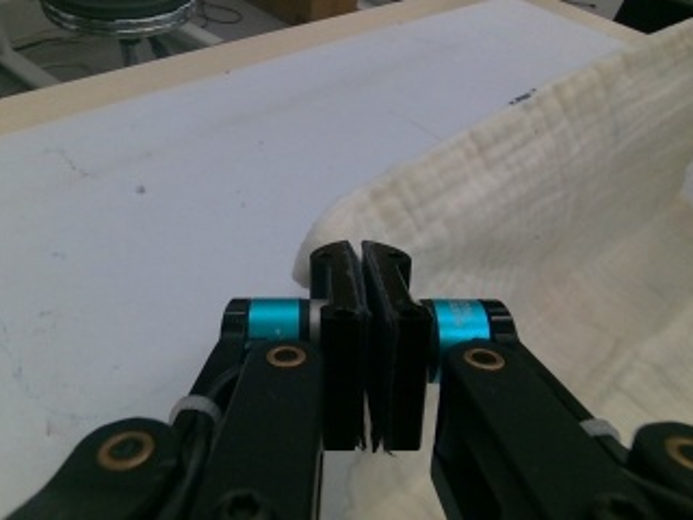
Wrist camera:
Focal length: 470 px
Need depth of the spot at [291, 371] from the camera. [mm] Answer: 69
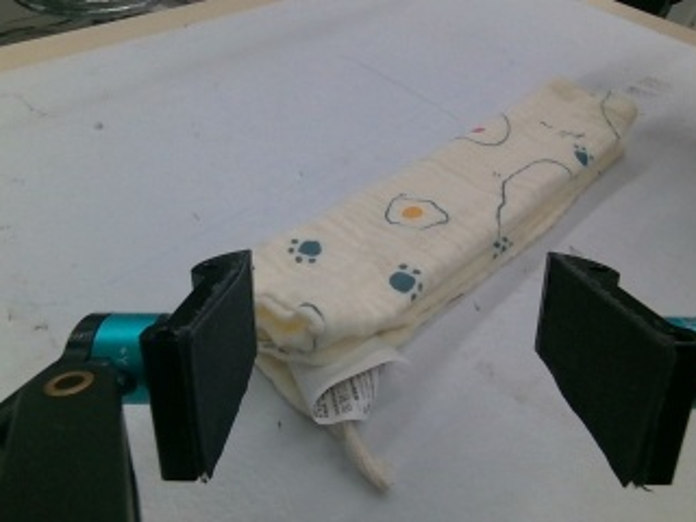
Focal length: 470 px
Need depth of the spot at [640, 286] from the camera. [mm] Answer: 242
